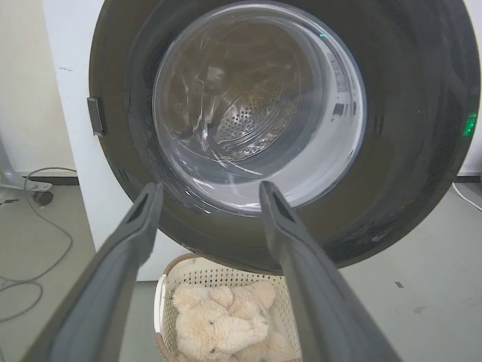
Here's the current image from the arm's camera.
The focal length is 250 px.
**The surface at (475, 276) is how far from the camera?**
0.81 meters

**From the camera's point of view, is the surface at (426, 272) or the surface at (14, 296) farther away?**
The surface at (426, 272)

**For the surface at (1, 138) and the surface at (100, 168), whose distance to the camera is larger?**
The surface at (1, 138)

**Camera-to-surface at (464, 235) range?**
1.00 meters

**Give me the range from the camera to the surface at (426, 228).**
1.01 meters

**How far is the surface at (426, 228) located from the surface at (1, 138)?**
1.73 meters

